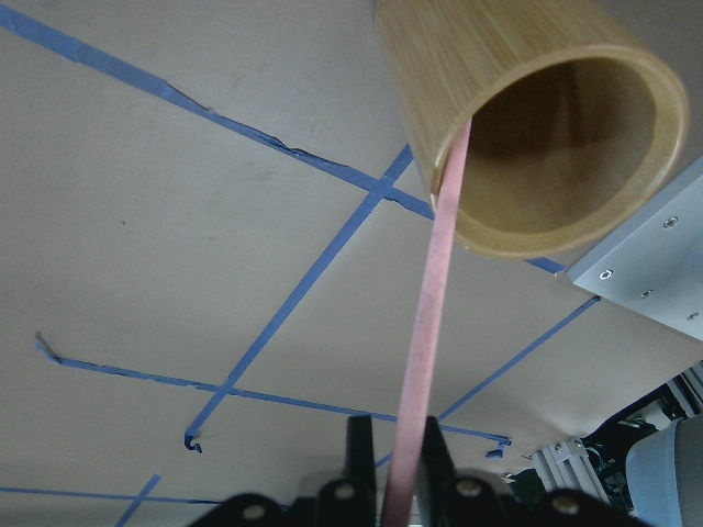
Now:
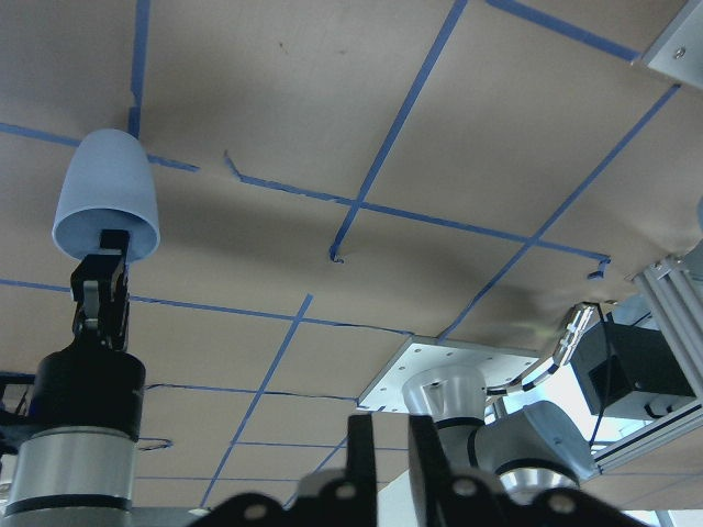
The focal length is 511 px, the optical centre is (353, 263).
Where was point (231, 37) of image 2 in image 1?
[46, 209]
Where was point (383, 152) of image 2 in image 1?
[261, 341]
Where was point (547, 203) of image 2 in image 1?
[450, 393]
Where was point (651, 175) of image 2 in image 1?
[561, 371]
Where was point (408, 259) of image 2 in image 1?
[285, 442]
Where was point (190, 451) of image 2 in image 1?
out of view
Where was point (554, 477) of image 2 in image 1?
out of view
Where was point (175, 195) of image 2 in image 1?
out of view
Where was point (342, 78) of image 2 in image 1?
[209, 265]
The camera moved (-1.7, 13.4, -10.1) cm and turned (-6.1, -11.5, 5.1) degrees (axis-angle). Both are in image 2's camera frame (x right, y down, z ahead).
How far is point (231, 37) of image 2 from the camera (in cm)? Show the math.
Same point in image 1: (46, 209)
Lens distortion: small
Without the rotation = (46, 209) rotated by (6.1, 11.5, -5.1) degrees = (164, 182)
Shift in y = 182 - 37 = 145 px
Pixels from centre = 182 - 263 = -81 px
Depth = (focal length * move down - pixels from centre * move ahead) / shift = (511 * 13.4 - (-81) * (-10.1)) / 145 = (6847.4 - 818.1) / 145 = 6029.3 / 145 = 41.6 cm
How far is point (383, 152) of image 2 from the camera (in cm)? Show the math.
Same point in image 1: (261, 341)
Lens distortion: small
Without the rotation = (261, 341) rotated by (6.1, 11.5, -5.1) degrees = (370, 288)
Shift in y = 288 - 152 = 136 px
Pixels from centre = 288 - 263 = 25 px
Depth = (focal length * move down - pixels from centre * move ahead) / shift = (511 * 13.4 - 25 * (-10.1)) / 136 = (6847.4 - (-252.5)) / 136 = 7099.9 / 136 = 52.2 cm
